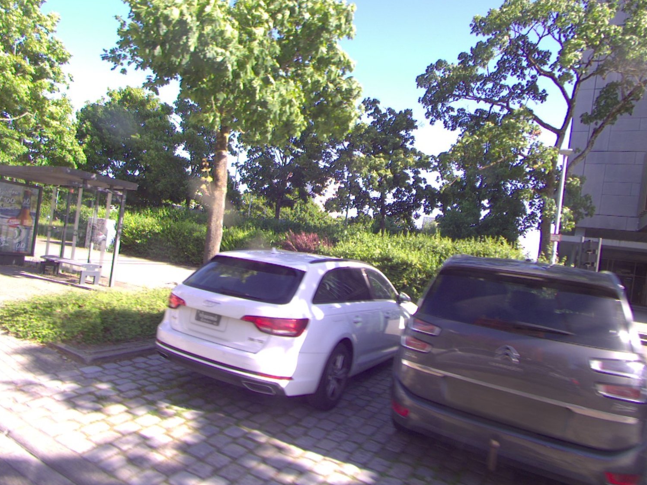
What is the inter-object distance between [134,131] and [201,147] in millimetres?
7005

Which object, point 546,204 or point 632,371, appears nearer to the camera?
point 632,371

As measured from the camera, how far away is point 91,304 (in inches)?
222

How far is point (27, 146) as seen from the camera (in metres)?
24.4

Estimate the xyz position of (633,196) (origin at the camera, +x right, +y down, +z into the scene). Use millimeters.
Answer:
(17680, -2502, 25082)

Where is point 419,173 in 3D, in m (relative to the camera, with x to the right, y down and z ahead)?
(4.03, -2.78, 18.18)

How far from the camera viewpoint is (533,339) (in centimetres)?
283

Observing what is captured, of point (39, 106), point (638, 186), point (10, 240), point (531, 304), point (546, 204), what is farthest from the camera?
point (638, 186)

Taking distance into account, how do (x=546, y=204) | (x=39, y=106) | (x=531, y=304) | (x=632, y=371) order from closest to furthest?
1. (x=632, y=371)
2. (x=531, y=304)
3. (x=39, y=106)
4. (x=546, y=204)

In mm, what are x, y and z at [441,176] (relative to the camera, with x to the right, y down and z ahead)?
(4064, -2173, 14899)

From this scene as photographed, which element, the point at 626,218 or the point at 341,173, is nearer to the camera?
the point at 341,173

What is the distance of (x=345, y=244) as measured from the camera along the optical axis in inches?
608

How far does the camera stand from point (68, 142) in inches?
973

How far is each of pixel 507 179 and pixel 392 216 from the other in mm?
6342

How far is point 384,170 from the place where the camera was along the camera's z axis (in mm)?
16901

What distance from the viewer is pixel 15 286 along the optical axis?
790 cm

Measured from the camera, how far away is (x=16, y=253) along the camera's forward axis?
36.2ft

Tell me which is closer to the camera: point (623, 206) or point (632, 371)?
point (632, 371)

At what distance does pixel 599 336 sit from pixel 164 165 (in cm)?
2595

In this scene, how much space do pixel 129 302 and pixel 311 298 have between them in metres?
3.62

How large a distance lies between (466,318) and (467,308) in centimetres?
21

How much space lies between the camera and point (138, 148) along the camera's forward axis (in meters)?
29.2

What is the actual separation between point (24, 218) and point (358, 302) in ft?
34.9
